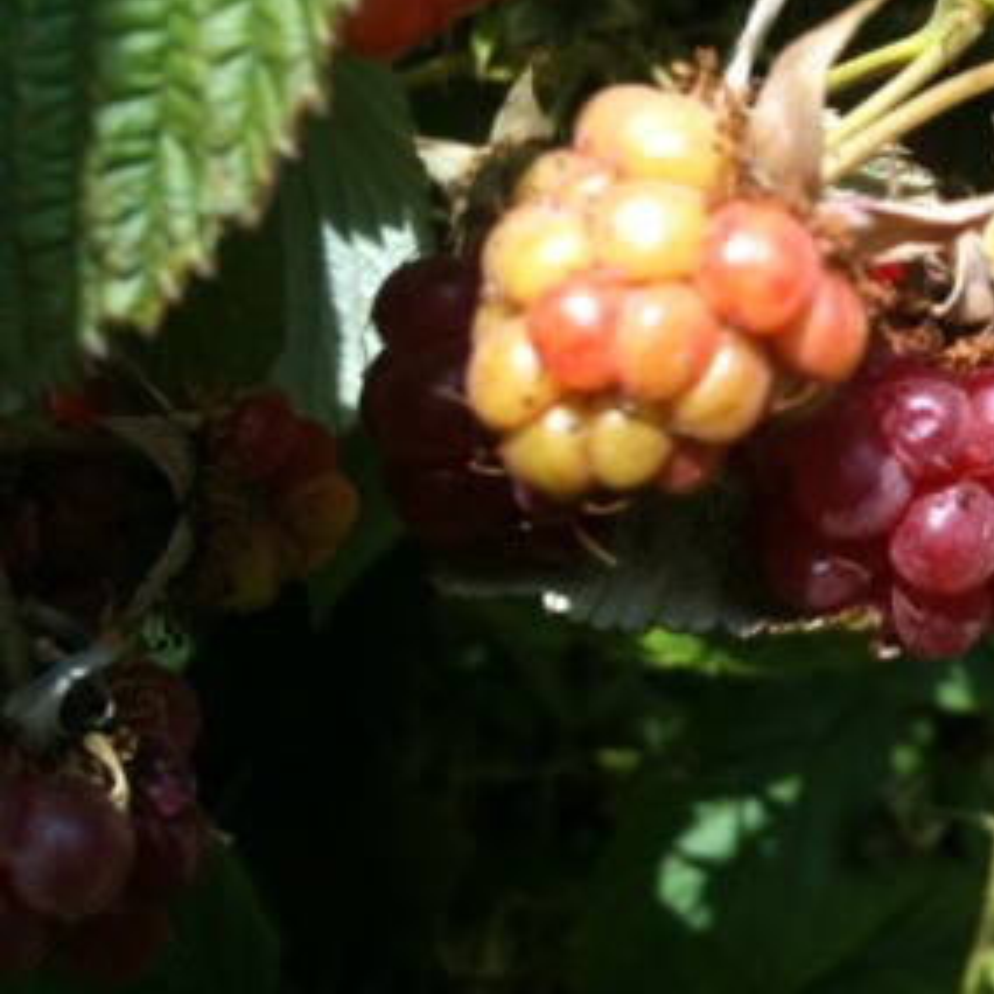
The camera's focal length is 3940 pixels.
how far away is the raspberry located at (649, 306) from the camera in this shot
A. 161 millimetres
B. 323 millimetres
A. 161 millimetres
Note to self: check how much farther point (323, 288) is from the camera than point (183, 12).
A. 40 millimetres
B. 86 millimetres
C. 8 millimetres
D. 18 millimetres
A. 40 millimetres
Point (411, 180) vs point (110, 288): is the first one nearer the camera?
A. Yes
B. No
B. No
Let me know the depth of the red raspberry located at (946, 495).
A. 257 millimetres
B. 124 millimetres
C. 371 millimetres
D. 179 millimetres
D. 179 millimetres
Calculate the distance from the red raspberry located at (946, 495) to the raspberry located at (649, 306).
A. 23 millimetres
B. 12 millimetres
A. 23 millimetres
